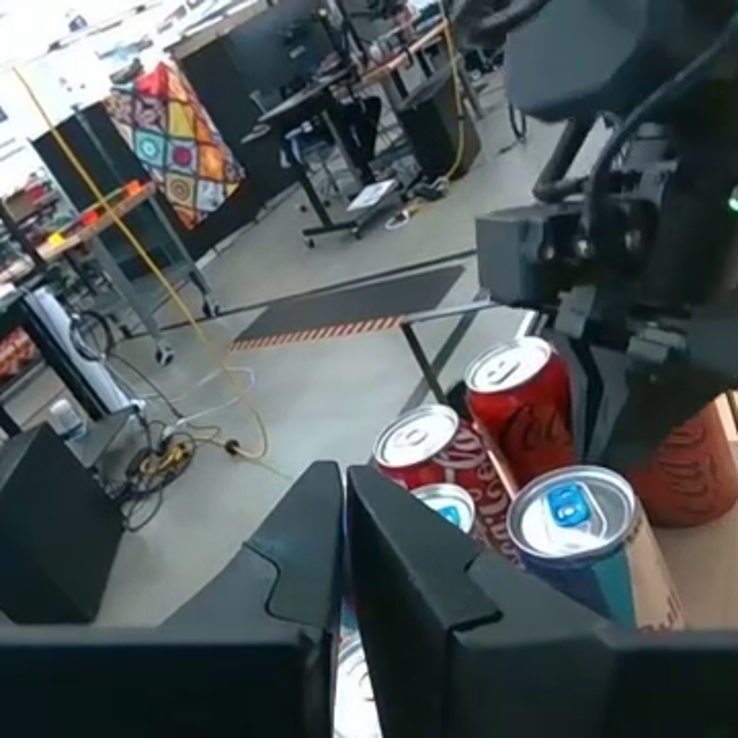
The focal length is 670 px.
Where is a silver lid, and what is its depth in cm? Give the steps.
Pixel: (575, 511)
Edge pixels: (511, 522), (637, 503)
Size in pixels = sqrt((637 - 511)^2 + (522 - 503)^2) = 127 px
True size: about 5.0 cm
Depth = focal length * true size / size in pixels = 670 * 5.0 / 127 = 26.4 cm
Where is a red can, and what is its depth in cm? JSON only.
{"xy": [429, 449], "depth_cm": 37.7}
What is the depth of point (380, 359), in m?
2.873
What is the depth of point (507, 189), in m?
3.685
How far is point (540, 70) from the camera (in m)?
0.233
